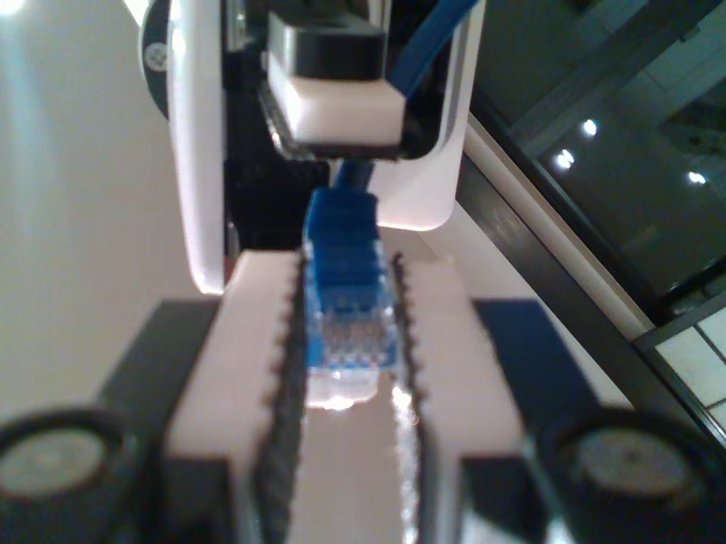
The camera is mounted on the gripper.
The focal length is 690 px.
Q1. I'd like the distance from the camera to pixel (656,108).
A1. Maybe 261.2 centimetres.

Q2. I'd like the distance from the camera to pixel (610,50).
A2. Maybe 227.2 centimetres.

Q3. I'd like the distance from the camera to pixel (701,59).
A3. Maybe 252.2 centimetres.

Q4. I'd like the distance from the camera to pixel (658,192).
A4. Maybe 272.9 centimetres.

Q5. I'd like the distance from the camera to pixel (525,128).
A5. Maybe 244.6 centimetres.

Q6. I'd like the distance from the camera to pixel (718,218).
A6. Maybe 273.1 centimetres.

